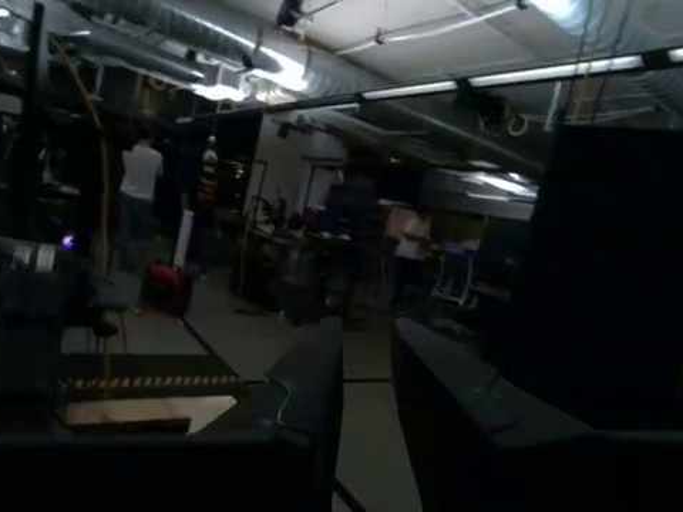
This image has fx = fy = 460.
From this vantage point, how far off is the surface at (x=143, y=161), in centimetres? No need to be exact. 483cm
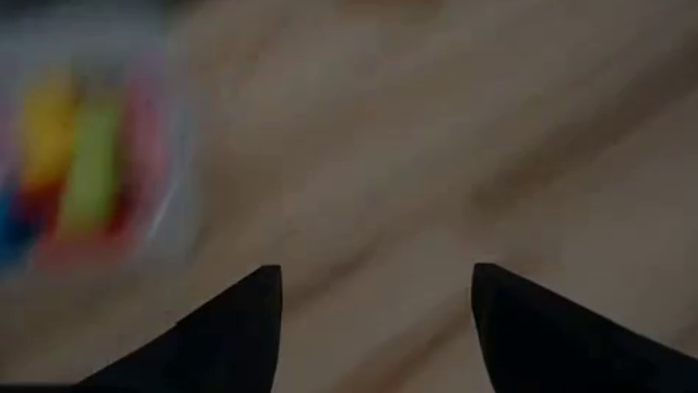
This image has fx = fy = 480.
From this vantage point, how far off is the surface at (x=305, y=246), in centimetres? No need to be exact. 32cm
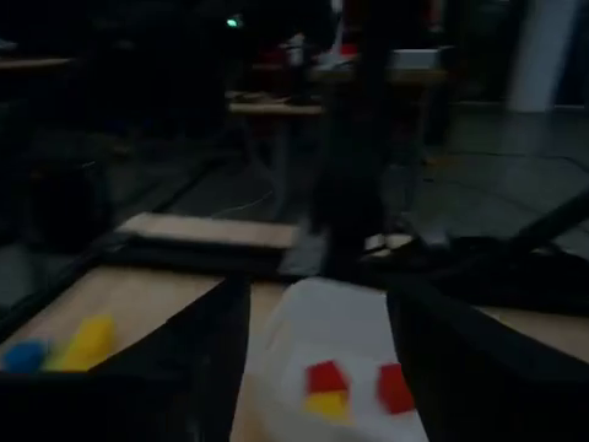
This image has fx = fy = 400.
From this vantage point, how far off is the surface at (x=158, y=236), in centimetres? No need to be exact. 64cm
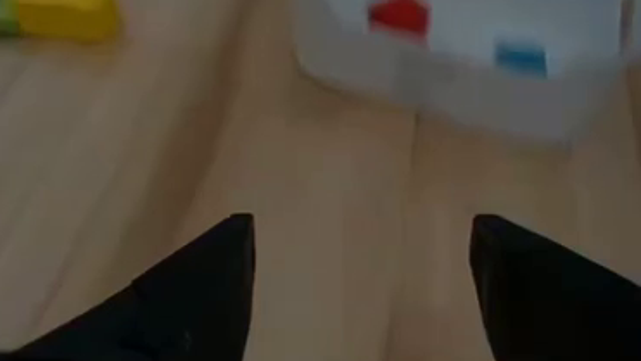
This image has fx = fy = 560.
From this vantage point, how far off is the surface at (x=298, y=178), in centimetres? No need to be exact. 32cm
